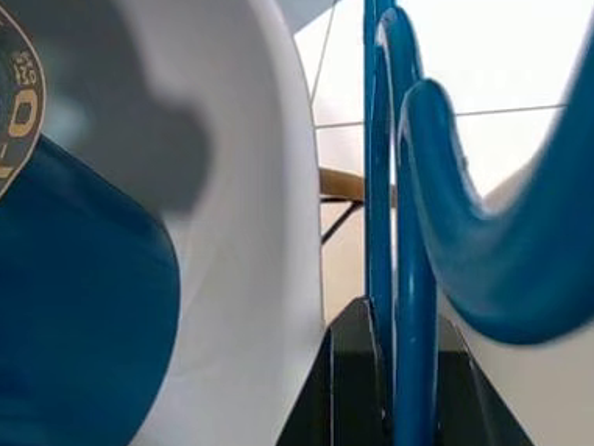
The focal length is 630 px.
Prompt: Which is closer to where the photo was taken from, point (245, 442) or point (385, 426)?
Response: Point (385, 426), I think.

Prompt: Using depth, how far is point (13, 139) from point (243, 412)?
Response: Around 180 mm, point to point.

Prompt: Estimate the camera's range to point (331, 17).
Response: About 1006 mm from the camera.

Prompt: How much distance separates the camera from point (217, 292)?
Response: Around 396 mm.

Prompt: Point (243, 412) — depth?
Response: Close to 343 mm.

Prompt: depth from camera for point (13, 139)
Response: Roughly 255 mm from the viewpoint.

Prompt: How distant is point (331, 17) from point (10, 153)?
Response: Close to 825 mm.

